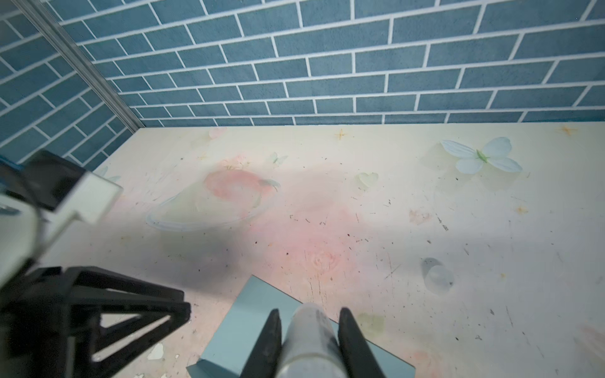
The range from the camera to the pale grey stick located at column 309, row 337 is 7.5cm.
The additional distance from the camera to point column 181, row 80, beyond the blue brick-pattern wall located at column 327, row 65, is 12.1cm.
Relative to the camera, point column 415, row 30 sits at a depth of 34.9cm.
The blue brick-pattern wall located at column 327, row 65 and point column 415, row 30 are 15.8cm apart.
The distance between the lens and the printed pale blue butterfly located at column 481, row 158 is 35.6cm.
